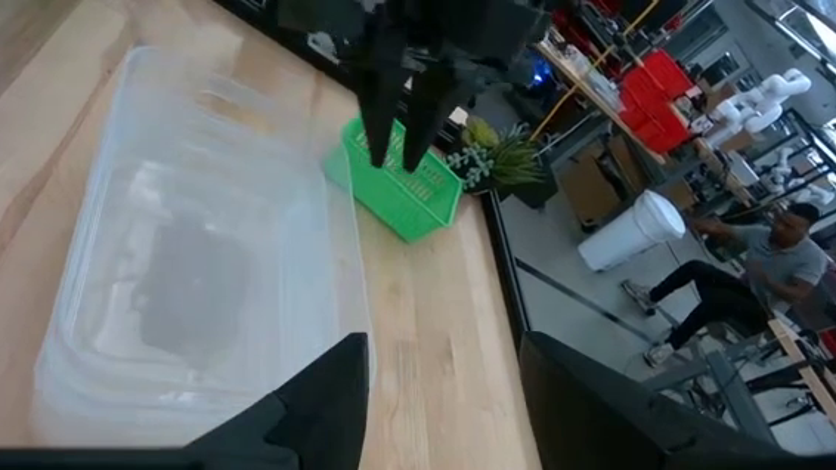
Is the gripper's aim off the green basket @ column 411, row 198 by no more than 0.042 m?
No.

Can you tell how far the green basket @ column 411, row 198 is from the camera? Round it. Answer in a sentence.
Seen from the camera, the green basket @ column 411, row 198 lies at a depth of 0.50 m.

